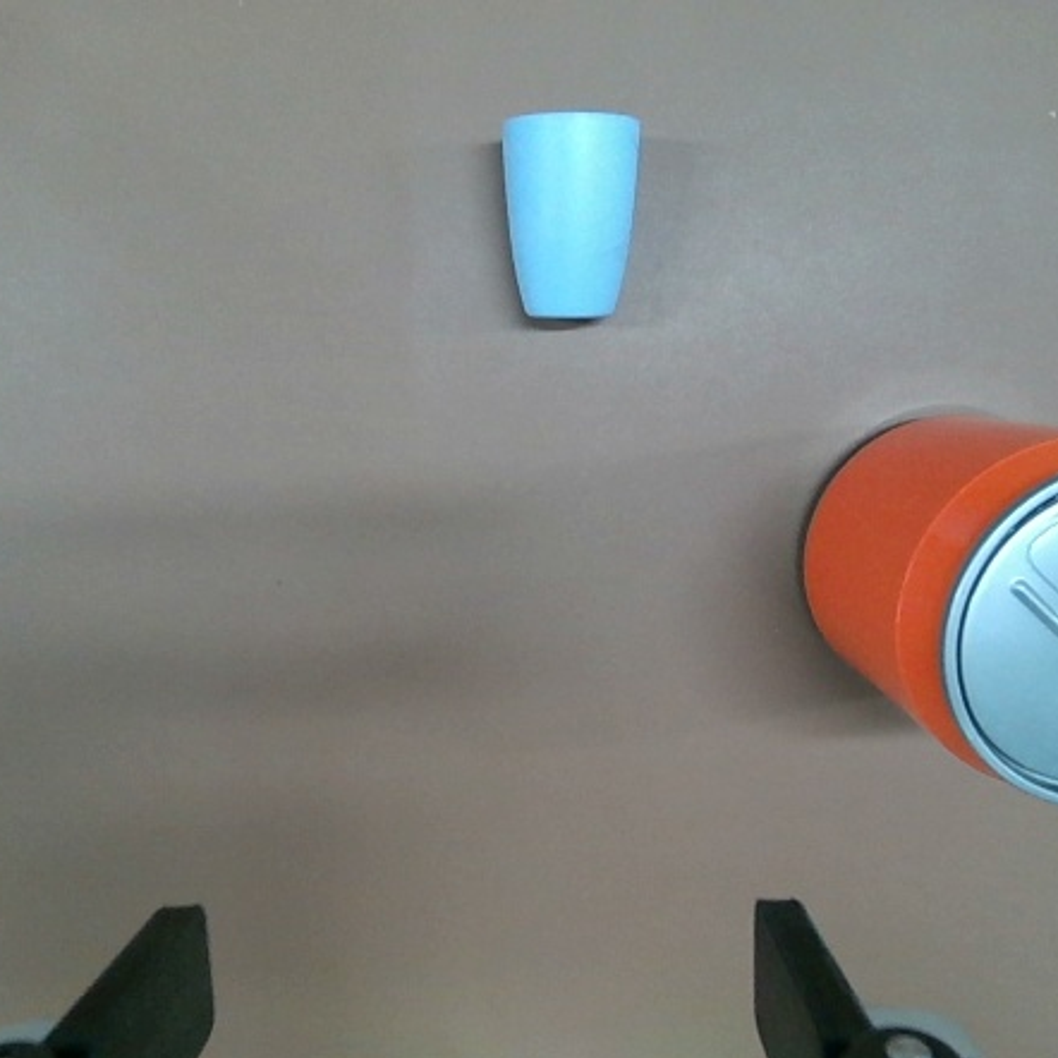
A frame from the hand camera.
> How wide is the cup @ [568, 161], for grasping purposes? In inches, please. Answer in JSON.
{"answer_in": 2.8}
> How far does the cup @ [568, 161] extend at its longest? In inches, please. Answer in JSON.
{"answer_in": 4.2}
